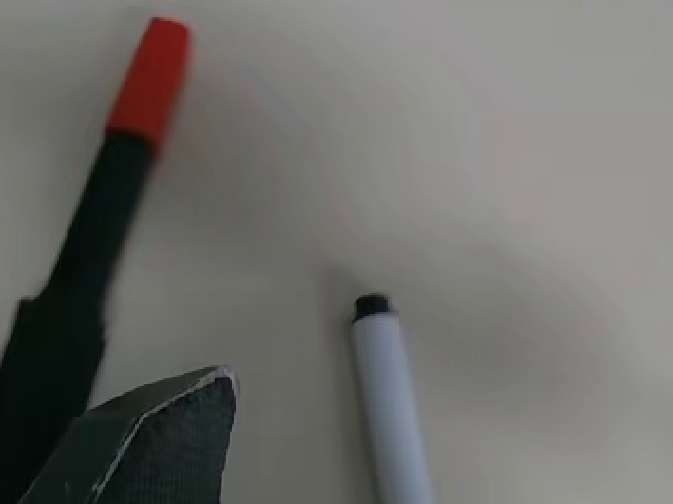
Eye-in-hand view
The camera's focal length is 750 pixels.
distance from the red marker at column 78, row 305 to point column 297, row 253 (centimetres): 4.2
depth to the red marker at column 78, row 305 (centimetres): 13.4
line length point column 299, row 312 to point column 57, row 193 (centimetres): 5.0
point column 57, row 193 depth estimate (centimetres): 14.7
depth to point column 384, row 246 (centimetres): 15.7
dist point column 436, row 470 to point column 326, row 345 (centimetres): 3.2
